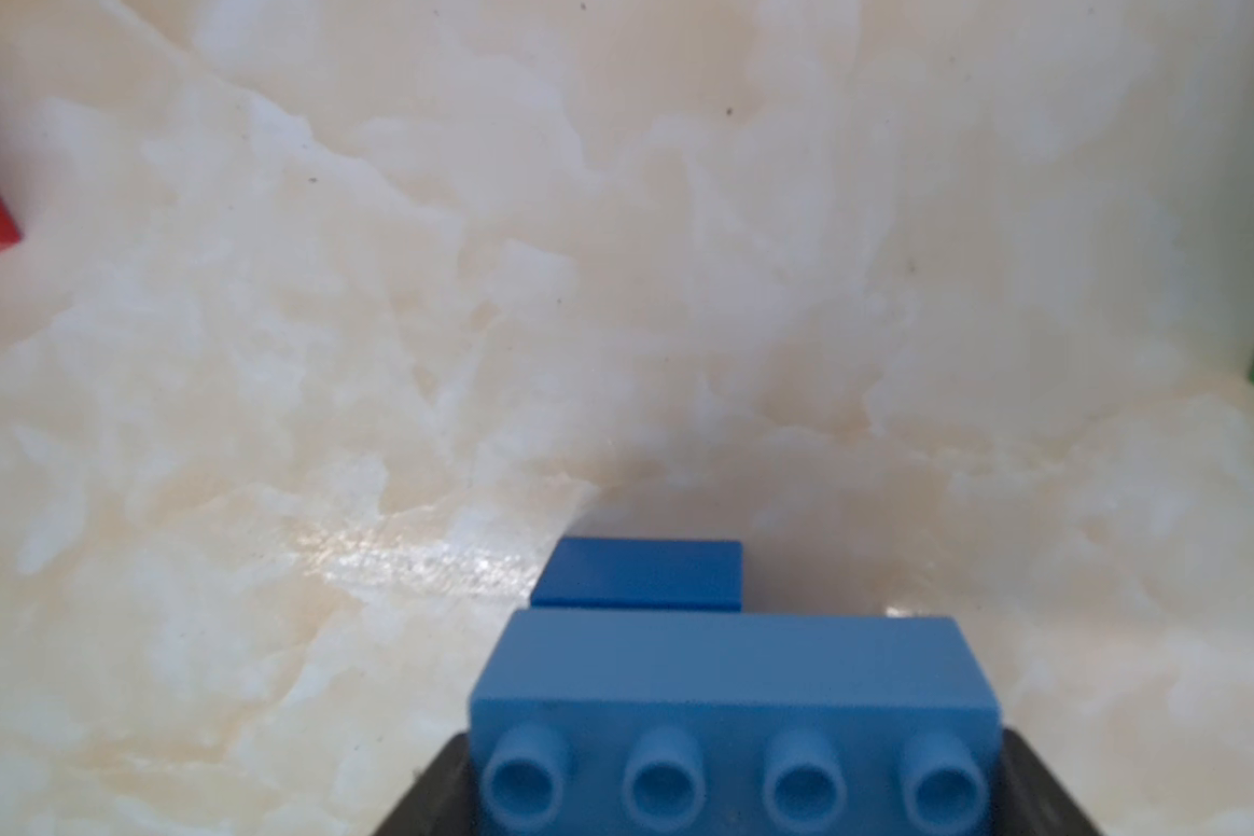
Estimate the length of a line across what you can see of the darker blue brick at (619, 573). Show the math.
Physical size ≈ 3.1 cm
Endpoints: (543, 571), (742, 577)
Size in pixels = √((742 − 543)² + (577 − 571)²) = 199 px
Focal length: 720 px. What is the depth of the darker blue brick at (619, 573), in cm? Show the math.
Distance from the camera = focal length × physical size / size in pixels = 720 × 3.1 / 199 = 11.2 cm
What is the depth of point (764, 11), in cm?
10.8
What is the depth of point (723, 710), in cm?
8.0
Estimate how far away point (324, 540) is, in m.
0.126
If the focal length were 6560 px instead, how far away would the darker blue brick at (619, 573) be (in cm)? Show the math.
Distance from the camera = focal length × physical size / size in pixels = 6560 × 3.1 / 199 = 102.2 cm
